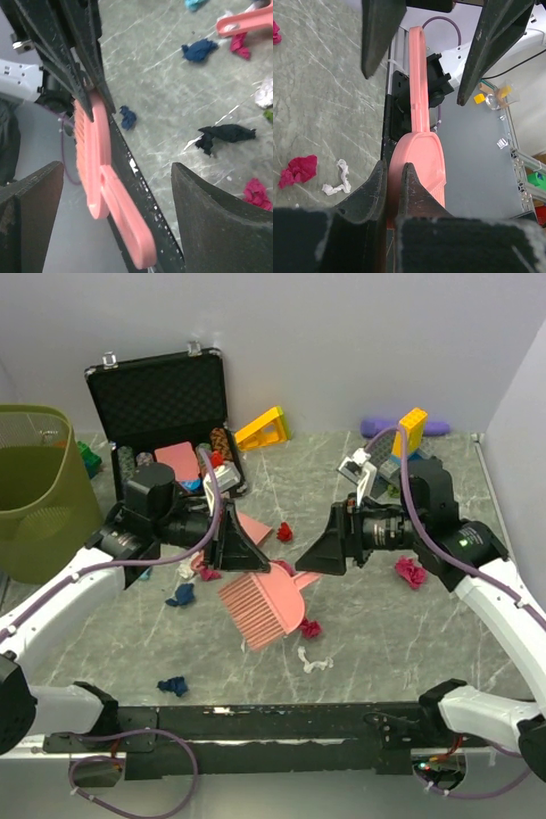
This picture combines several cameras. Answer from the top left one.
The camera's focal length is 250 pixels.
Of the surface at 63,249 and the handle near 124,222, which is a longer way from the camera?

the surface at 63,249

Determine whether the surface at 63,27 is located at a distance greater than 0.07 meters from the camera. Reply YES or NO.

YES

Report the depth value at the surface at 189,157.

about 0.433 meters

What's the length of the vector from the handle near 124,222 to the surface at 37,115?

about 0.698 meters

